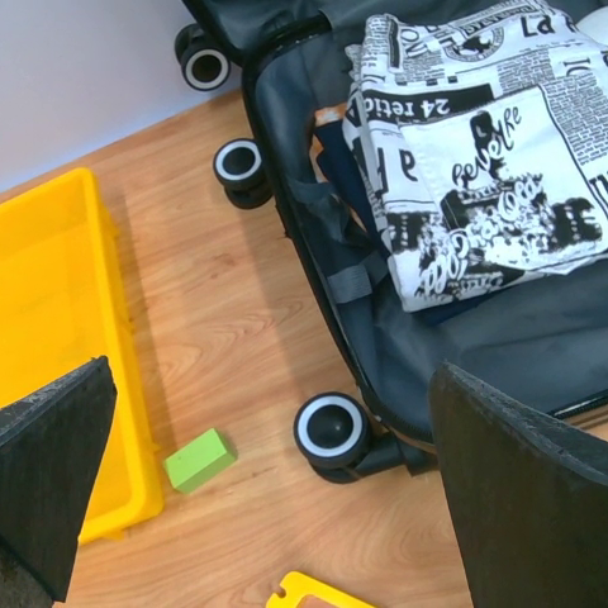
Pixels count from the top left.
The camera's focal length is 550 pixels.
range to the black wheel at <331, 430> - 0.376m
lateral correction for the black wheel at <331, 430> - 0.039m right
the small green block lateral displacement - 0.054m left
